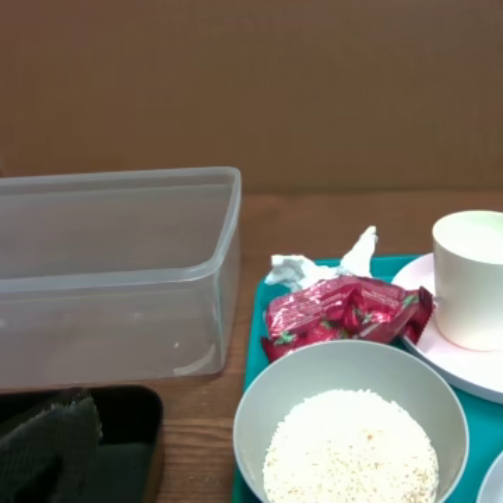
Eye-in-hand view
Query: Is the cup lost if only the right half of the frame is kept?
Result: No.
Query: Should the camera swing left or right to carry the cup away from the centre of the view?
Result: Left.
